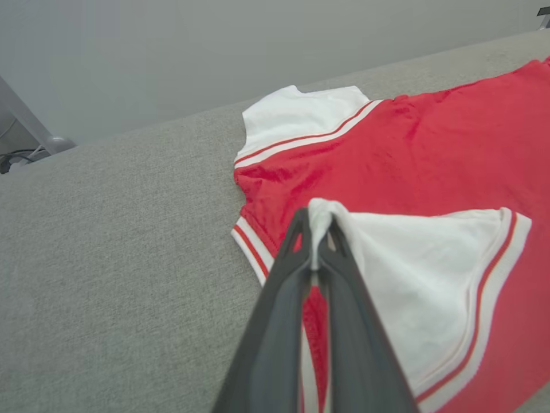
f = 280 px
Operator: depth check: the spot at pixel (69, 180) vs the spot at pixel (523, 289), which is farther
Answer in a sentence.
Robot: The spot at pixel (69, 180) is more distant.
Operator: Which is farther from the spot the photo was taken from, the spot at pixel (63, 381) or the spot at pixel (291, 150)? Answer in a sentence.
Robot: The spot at pixel (291, 150) is further away.
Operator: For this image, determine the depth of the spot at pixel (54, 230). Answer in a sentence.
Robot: Its depth is about 24.7cm.
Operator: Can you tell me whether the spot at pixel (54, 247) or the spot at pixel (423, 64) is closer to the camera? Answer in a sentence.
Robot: The spot at pixel (54, 247) is in front.
